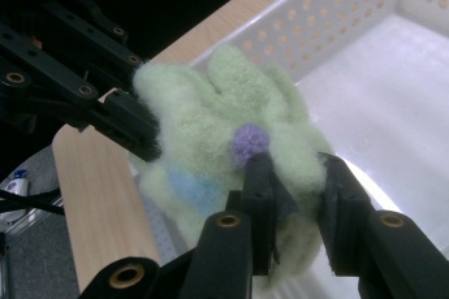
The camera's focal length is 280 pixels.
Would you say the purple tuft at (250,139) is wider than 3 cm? No.
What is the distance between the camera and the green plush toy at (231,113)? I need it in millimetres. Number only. 104
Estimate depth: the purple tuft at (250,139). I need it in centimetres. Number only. 9.4
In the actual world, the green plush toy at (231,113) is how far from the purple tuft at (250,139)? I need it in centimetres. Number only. 1.6
